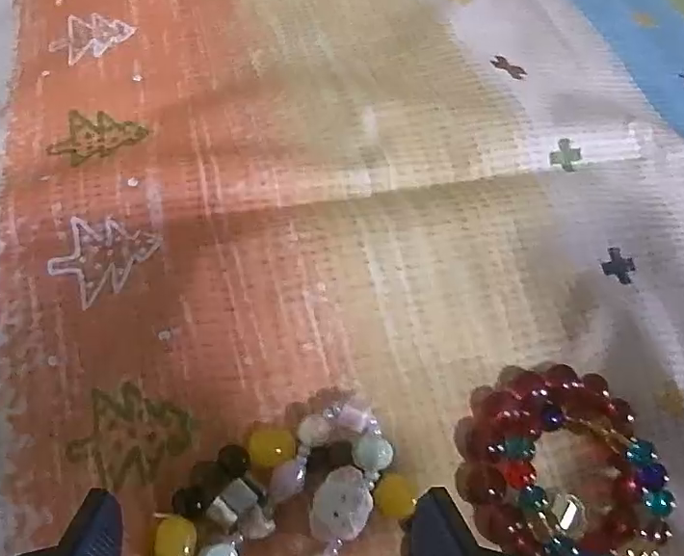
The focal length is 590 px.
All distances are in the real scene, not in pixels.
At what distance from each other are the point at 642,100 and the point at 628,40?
0.194ft

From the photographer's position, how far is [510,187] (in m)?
0.230

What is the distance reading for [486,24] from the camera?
287mm

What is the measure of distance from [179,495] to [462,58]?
0.227 meters

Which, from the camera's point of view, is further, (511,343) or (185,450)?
(511,343)

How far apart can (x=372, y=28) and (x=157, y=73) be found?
105 mm

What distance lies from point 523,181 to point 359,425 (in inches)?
4.97

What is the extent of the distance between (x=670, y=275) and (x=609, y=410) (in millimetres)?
72

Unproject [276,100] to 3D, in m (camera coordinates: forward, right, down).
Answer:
(0.241, -0.026, -0.075)

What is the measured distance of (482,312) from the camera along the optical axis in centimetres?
20.2

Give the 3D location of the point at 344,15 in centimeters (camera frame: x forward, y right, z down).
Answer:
(27.6, 0.4, -13.1)

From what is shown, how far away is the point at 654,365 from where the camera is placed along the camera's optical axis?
0.660 ft

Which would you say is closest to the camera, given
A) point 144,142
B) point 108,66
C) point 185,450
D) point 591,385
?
point 185,450

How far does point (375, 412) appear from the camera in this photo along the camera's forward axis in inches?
7.12

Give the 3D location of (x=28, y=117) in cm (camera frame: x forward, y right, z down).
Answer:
(22.4, -13.2, -7.4)

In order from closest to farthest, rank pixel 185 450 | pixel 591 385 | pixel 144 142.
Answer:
pixel 185 450
pixel 591 385
pixel 144 142

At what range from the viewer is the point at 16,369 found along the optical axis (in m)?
0.169

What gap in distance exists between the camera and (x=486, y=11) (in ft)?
0.965

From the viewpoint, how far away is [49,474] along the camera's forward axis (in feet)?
0.505

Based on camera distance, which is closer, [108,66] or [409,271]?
[409,271]

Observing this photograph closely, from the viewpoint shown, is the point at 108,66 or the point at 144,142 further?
the point at 108,66

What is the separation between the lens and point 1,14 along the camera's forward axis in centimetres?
25.8

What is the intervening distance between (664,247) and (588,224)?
0.038 meters
